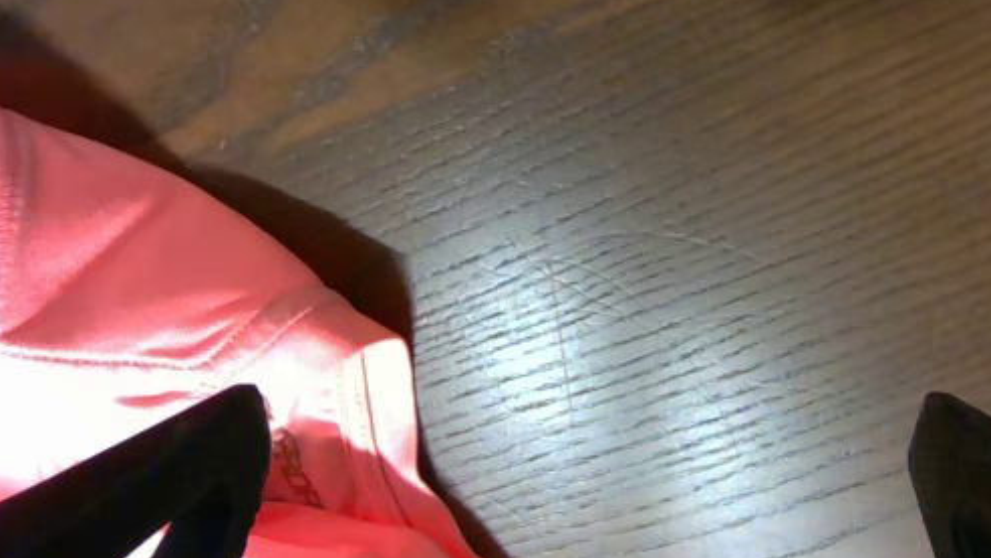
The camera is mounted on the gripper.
fingertips to the pink T-shirt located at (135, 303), forward component along the tool axis only? About 4.5 centimeters
quick check: the pink T-shirt left or right of the tool tip Left
